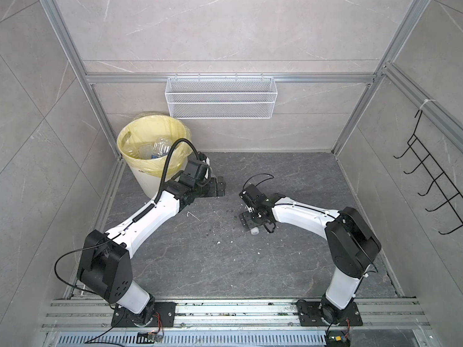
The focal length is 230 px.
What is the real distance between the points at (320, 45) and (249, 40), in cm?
26.9
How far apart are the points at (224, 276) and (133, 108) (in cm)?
83.2
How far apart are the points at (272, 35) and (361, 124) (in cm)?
61.5
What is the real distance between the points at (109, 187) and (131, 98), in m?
0.455
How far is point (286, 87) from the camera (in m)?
0.995
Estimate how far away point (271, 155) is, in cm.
122.2
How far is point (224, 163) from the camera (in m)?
1.178
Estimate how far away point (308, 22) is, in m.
0.798
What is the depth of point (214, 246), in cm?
90.4
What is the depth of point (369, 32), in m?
0.828
